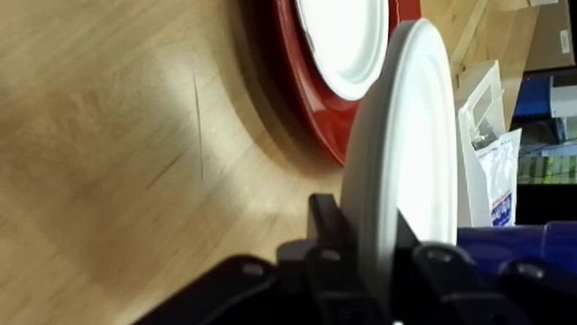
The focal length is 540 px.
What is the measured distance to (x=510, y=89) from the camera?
1.041 m

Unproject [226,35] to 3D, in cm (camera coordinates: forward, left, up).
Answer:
(28.0, 3.3, 6.6)

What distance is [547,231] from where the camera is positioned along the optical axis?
0.412 metres

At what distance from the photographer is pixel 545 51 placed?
7.573ft

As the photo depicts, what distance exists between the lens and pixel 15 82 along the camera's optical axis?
0.178 meters

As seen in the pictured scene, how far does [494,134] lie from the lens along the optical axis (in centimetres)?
64.7

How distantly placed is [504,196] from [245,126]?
1.463 ft

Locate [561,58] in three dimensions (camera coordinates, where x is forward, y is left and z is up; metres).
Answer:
(2.309, -1.130, 0.433)

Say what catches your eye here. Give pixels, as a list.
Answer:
- small plate [427, 151]

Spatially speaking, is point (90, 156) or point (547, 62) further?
point (547, 62)

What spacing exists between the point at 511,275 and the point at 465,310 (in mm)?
27

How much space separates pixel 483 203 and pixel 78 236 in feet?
1.580

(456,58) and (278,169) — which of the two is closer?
(278,169)

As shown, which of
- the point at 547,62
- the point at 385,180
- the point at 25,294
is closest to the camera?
the point at 385,180

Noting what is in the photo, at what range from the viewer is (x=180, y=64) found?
24.9cm

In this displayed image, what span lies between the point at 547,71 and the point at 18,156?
253.5cm

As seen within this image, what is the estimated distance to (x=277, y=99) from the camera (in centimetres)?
32.1

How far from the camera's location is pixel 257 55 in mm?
304
